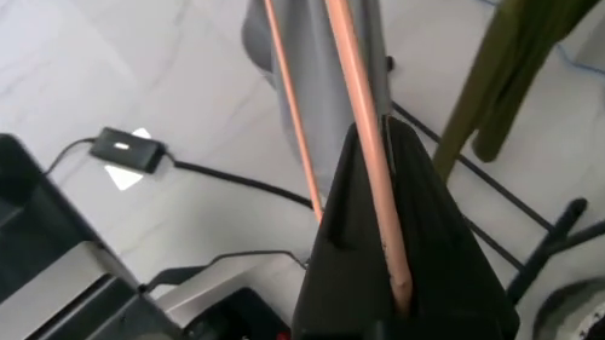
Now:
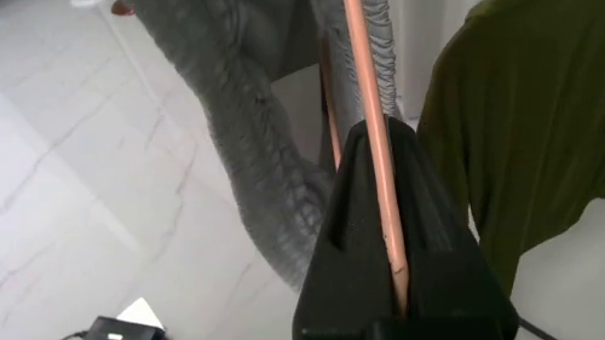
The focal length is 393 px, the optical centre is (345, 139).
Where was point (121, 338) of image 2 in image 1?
[127, 147]
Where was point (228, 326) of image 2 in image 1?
[223, 150]
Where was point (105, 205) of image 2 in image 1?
[103, 26]
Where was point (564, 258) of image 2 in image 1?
[540, 132]
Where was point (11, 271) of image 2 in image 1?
[16, 79]
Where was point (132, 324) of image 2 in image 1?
[136, 138]
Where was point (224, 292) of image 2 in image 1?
[220, 121]
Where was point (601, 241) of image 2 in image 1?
[579, 122]
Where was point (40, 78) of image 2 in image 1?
out of view
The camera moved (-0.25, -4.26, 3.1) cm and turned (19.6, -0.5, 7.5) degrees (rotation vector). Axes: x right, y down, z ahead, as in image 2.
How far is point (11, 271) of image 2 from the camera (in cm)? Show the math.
Match in image 1: (16, 79)
Lens distortion: too large to triangulate
Estimated depth ≈ 134.0 cm
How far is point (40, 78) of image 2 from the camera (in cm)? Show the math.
Match in image 1: out of view, so can't triangulate
Estimated depth ≈ 231.9 cm
